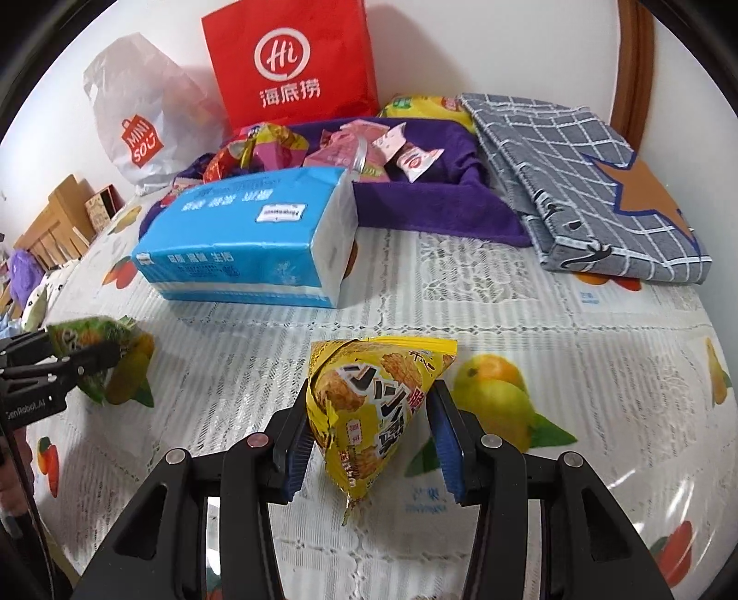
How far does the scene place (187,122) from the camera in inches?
11.73

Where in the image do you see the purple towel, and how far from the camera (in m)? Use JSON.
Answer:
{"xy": [415, 203], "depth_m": 0.195}

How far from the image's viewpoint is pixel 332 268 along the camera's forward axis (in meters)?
0.160

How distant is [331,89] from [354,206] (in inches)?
9.52

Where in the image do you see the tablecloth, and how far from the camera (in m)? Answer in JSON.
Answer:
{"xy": [461, 286], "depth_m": 0.176}

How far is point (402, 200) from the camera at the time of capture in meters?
0.195

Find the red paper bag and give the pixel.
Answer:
[291,65]

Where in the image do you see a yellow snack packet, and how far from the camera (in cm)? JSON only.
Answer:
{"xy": [374, 406], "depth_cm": 8.2}

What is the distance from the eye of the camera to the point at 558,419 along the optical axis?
4.62 inches

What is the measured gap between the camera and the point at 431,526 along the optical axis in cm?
9.5

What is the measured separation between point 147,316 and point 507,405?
26.9 centimetres

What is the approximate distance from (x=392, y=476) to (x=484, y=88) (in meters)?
0.543

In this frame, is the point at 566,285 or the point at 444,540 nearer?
the point at 444,540

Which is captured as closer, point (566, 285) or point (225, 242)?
point (225, 242)

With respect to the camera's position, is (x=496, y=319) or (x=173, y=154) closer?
(x=496, y=319)

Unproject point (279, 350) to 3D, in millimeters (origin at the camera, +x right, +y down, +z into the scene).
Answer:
(-55, 21, 158)

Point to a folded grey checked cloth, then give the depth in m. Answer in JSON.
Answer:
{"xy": [581, 185], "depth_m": 0.211}

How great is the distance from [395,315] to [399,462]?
0.084 meters

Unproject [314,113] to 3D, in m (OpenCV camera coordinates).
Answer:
(-0.084, -0.282, 0.322)

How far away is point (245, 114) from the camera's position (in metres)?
0.324

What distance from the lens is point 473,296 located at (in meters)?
0.171

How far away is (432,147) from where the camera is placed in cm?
30.5
